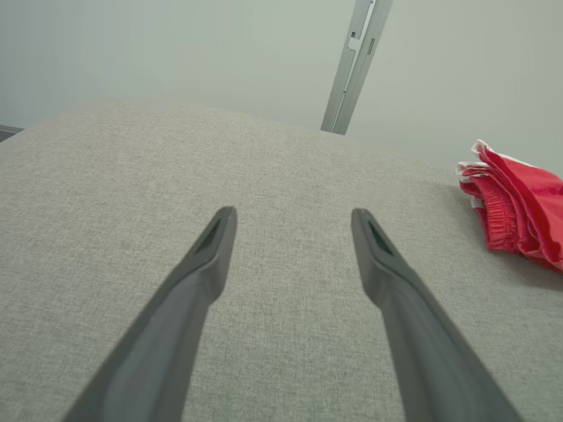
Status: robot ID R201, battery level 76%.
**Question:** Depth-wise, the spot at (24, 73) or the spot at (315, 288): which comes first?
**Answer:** The spot at (315, 288).

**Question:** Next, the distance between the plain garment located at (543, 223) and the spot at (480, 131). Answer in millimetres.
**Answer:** Approximately 637 millimetres.

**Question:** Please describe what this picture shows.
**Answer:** Two dark gripper fingers extend over a speckled grey surface, with a folded red fabric item with white edging at the right and a metal strip against a pale wall behind.

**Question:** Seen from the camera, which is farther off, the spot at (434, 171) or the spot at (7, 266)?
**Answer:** The spot at (434, 171).

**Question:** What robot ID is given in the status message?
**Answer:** R201

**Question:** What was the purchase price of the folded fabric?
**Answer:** The photo cannot show its price.

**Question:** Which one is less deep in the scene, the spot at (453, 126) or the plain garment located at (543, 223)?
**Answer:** The plain garment located at (543, 223).

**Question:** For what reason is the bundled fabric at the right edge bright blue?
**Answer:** It is red, not blue.

